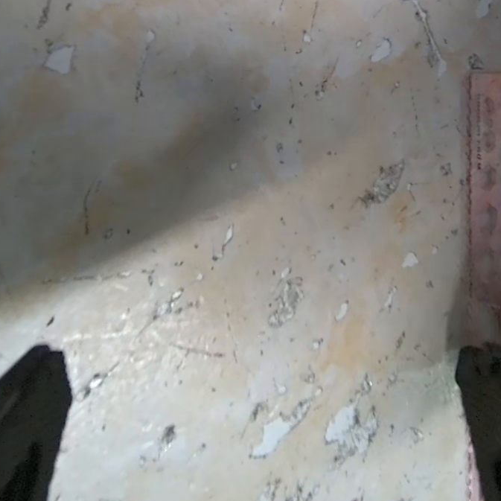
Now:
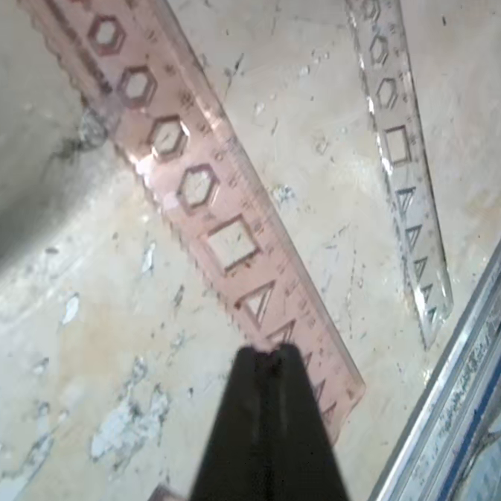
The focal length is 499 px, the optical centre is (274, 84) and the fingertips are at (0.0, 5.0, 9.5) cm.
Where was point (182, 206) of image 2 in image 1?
[416, 267]
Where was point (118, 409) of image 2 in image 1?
[348, 410]
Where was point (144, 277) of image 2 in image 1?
[384, 311]
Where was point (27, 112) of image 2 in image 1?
[354, 164]
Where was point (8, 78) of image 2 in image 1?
[350, 139]
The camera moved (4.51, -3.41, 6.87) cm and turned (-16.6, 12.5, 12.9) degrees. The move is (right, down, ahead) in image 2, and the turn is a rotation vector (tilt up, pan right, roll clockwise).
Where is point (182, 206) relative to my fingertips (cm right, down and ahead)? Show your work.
Match in image 1: (416, 267)
Lens distortion: small
With the camera's turn undone = (416, 267) rotated by (16.6, -12.5, -12.9) degrees = (318, 91)
Parallax in x = 318 - 182 = 136 px
Pixels from centre = 318 - 274 = 44 px
Depth = (focal length * move right - pixels from centre * move ahead) / parallax = (499 * 4.51 - 44 * 6.87) / 136 = (2250.49 - 302.28) / 136 = 1948.21 / 136 = 14.3 cm
Right of the camera ≈ -2.6 cm
Down from the camera ≈ 3.3 cm
From the fingertips = (right, down, depth) - fingertips = (-2.6, 3.3, 14.3) - (0.0, 5.0, 9.5) = (-2.6, -1.7, 4.8) cm
Between the fingers? no
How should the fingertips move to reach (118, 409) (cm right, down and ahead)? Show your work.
Match in image 1: (348, 410)
Lens distortion: small
With the camera's turn undone = (348, 410) rotated by (16.6, -12.5, -12.9) degrees = (282, 220)
Parallax in y = 220 - 409 = -189 px
Pixels from centre = 220 - 84 = 136 px
Depth = (focal length * move down - pixels from centre * move ahead) / parallax = (499 * (-3.41) - 136 * 6.87) / (-189) = (-1701.59 - 934.32) / (-189) = -2635.91 / (-189) = 13.9 cm
Right of the camera ≈ -4.3 cm
Down from the camera ≈ 8.5 cm
From the fingertips = (right, down, depth) - fingertips = (-4.3, 8.5, 13.9) - (0.0, 5.0, 9.5) = (-4.3, 3.5, 4.4) cm
Between the fingers? no
